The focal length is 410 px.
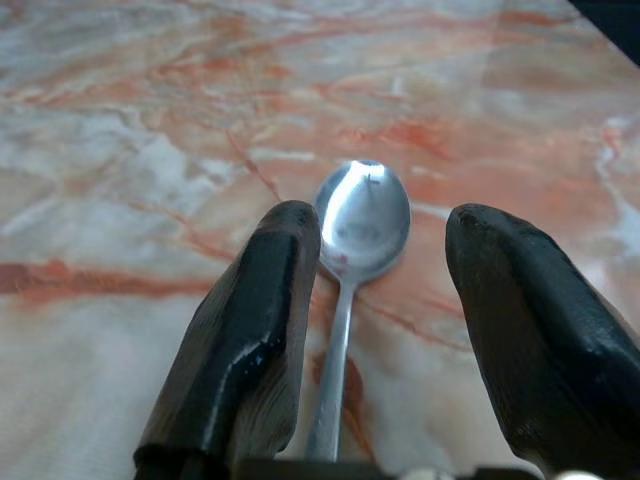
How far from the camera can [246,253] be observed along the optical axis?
0.071m

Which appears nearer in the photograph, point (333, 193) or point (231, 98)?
point (333, 193)

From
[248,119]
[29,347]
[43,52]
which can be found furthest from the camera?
[43,52]

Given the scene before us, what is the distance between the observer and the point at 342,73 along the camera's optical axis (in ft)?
0.917

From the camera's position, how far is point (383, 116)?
0.754 feet

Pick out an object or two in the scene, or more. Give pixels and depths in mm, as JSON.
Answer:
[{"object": "shiny metal spoon", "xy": [355, 250], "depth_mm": 149}]

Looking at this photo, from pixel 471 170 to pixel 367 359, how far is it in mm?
112

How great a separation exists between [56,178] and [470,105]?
0.226m

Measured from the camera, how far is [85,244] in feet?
0.522

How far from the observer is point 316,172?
0.622ft

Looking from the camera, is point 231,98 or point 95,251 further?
point 231,98

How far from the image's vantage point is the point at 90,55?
1.072 feet

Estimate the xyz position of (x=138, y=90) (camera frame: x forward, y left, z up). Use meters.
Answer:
(0.270, 0.121, 0.098)

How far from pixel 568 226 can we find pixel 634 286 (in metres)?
0.032

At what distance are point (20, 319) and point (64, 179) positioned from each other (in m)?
0.085

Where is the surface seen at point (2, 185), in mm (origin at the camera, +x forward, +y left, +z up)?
(191, 150, 24)

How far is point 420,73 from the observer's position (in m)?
0.277

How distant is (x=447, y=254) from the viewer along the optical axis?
0.116m
